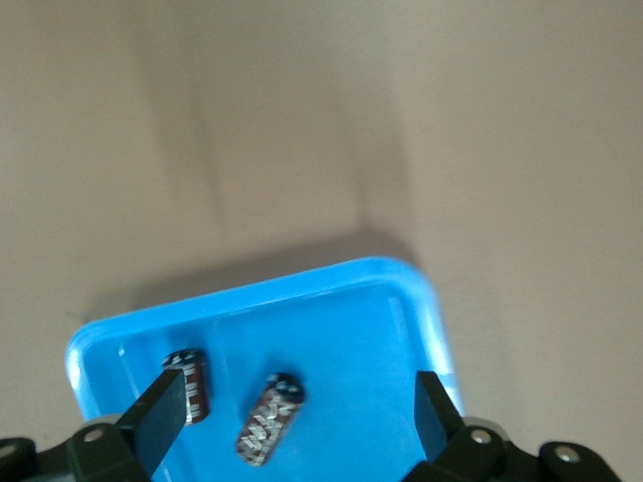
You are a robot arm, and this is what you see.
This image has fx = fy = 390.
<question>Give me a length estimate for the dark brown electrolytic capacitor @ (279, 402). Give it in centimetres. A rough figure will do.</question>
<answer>7cm.</answer>
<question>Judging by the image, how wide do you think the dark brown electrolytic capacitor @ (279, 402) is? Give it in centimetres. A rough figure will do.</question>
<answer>3cm.</answer>
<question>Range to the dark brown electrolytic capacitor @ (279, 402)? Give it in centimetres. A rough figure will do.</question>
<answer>27cm.</answer>
